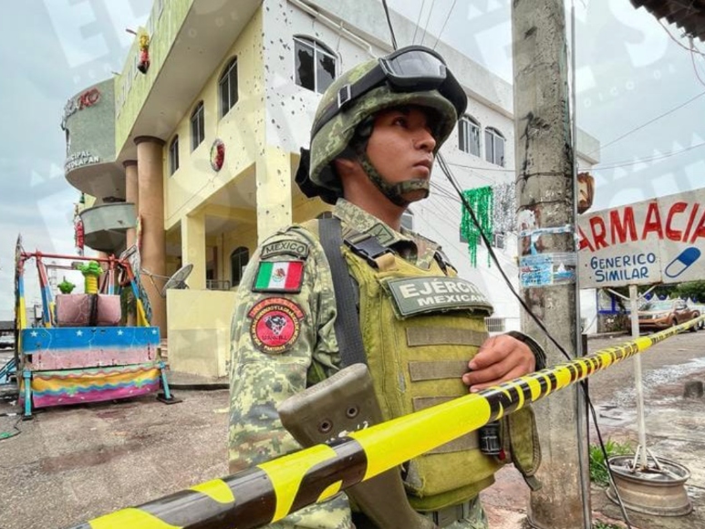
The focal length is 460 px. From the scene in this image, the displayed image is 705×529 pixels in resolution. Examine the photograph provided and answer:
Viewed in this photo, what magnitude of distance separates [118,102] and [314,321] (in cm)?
1841

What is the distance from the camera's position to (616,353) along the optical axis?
2055 millimetres

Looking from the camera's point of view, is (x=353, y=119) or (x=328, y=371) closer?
(x=328, y=371)

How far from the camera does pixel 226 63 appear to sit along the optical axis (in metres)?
9.82

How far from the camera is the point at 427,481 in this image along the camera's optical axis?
3.29 ft

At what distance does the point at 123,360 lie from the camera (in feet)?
20.3

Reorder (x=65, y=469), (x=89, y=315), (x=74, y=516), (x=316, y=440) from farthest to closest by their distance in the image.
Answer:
1. (x=89, y=315)
2. (x=65, y=469)
3. (x=74, y=516)
4. (x=316, y=440)

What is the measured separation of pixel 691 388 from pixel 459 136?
336 inches

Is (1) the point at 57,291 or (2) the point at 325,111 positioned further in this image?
(1) the point at 57,291

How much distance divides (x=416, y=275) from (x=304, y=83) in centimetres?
864

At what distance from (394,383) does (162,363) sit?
638cm

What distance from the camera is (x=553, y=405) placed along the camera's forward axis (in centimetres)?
251

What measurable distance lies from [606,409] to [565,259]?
4.24 m

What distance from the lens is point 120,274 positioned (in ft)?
24.1

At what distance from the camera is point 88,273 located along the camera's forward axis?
6.53 metres

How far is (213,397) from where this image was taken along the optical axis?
22.5 ft

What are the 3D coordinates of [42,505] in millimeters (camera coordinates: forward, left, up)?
(2928, 2048, -1591)

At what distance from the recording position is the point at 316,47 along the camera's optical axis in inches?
359

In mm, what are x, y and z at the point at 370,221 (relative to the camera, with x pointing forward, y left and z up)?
(1259, -48, 119)

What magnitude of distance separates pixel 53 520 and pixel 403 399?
2872 mm

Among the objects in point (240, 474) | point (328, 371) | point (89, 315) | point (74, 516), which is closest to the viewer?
point (240, 474)

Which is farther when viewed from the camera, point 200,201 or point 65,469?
point 200,201

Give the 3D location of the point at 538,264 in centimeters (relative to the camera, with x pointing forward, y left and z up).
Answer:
(250, -99, 0)
